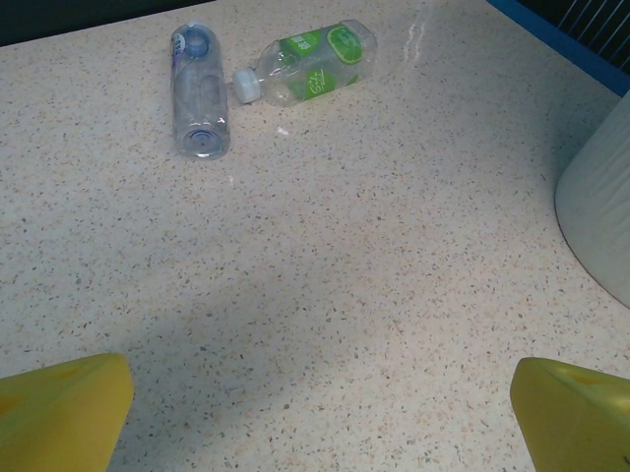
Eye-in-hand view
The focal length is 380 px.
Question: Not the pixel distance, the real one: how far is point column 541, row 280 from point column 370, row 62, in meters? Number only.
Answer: 0.30

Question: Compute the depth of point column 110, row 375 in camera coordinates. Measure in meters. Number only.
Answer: 0.09

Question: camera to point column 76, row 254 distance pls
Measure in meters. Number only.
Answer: 0.32

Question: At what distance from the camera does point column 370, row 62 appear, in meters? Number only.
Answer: 0.44

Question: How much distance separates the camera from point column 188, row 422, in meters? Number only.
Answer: 0.26

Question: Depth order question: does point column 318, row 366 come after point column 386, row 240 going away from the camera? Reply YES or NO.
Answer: NO

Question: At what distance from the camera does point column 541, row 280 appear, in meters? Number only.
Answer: 0.33

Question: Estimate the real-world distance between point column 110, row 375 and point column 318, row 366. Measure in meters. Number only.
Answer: 0.21

